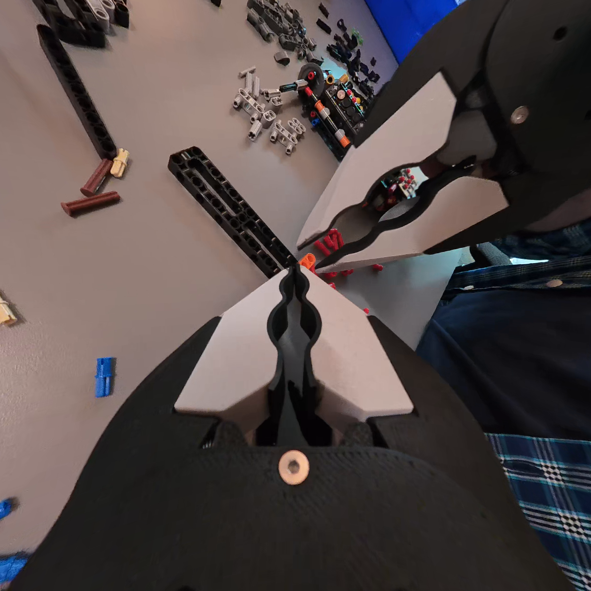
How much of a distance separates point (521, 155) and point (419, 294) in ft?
0.618

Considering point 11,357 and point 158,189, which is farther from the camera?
point 158,189

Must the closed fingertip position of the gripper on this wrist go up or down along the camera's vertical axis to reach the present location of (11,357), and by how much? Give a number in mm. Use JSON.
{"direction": "down", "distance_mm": 39}

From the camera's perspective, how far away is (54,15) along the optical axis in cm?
12.8

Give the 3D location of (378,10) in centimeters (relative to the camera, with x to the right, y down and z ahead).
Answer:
(15.3, -52.5, 45.6)

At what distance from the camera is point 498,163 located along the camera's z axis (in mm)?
112

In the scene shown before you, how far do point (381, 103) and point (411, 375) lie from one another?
114mm

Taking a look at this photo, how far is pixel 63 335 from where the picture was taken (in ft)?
0.336

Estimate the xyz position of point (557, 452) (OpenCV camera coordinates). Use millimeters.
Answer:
(136, 81, 129)

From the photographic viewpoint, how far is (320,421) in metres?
0.155

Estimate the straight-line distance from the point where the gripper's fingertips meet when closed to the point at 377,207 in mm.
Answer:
158

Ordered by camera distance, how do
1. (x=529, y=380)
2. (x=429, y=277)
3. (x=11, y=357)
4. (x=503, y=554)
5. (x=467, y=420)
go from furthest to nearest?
(x=429, y=277)
(x=529, y=380)
(x=11, y=357)
(x=467, y=420)
(x=503, y=554)

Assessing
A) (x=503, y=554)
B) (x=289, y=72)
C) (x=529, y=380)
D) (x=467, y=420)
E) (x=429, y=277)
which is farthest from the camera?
(x=429, y=277)

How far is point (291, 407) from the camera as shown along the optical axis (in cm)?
15.1

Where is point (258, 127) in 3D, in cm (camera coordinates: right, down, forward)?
(-2.9, -13.0, 19.3)

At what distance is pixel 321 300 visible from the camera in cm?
10.4

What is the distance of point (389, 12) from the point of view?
446 millimetres

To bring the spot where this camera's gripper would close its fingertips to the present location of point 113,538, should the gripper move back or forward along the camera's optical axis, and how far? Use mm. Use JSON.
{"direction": "back", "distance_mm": 111}

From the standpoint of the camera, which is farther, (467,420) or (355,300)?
(355,300)

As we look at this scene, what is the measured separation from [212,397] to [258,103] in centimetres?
24.2

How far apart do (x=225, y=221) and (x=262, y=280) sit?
0.043 m

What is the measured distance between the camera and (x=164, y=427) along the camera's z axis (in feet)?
0.197

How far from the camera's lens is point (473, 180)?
0.113 meters

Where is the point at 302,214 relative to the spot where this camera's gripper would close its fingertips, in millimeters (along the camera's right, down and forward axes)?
(6, -52, 54)

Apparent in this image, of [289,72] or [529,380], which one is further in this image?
[289,72]

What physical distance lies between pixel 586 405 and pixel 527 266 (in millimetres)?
194

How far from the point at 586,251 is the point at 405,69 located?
0.267 metres
